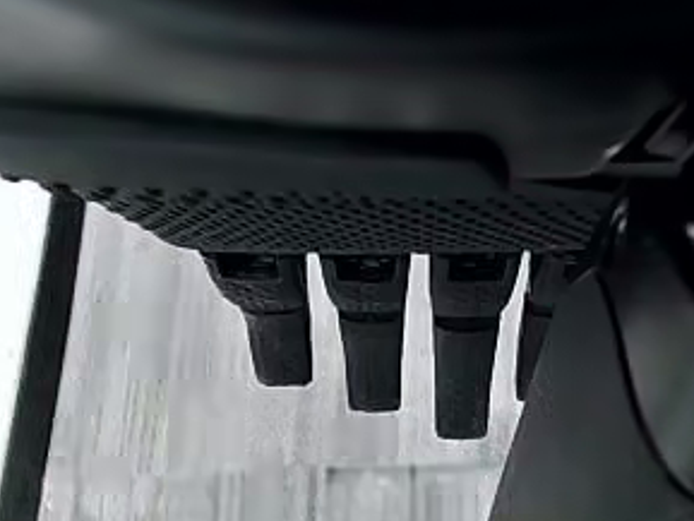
Would you say the spot at pixel (13, 318) sits under 0.3 meters away from the camera?
No

Find the distance between the spot at pixel (159, 438) and the camera. A rough figure will do.
The spot at pixel (159, 438) has a depth from the camera of 0.67 meters.

The spot at pixel (457, 481) is how far from the camera? A rough figure will do.
The depth of the spot at pixel (457, 481) is 0.54 meters.

What's the length of the vector from the spot at pixel (106, 75) to the spot at pixel (13, 318)? A rough figure will do.
The spot at pixel (13, 318) lies at a distance from the spot at pixel (106, 75) of about 0.74 meters.

Of the spot at pixel (37, 380) and the spot at pixel (639, 282), which sits deeper in the scene?
Measured from the camera, the farther of the spot at pixel (37, 380) and the spot at pixel (639, 282) is the spot at pixel (37, 380).

Find how much deeper the spot at pixel (462, 291) is than the spot at pixel (106, 75) in this image. A rough figure will do.
The depth of the spot at pixel (462, 291) minus the depth of the spot at pixel (106, 75) comes out to 0.07 meters.

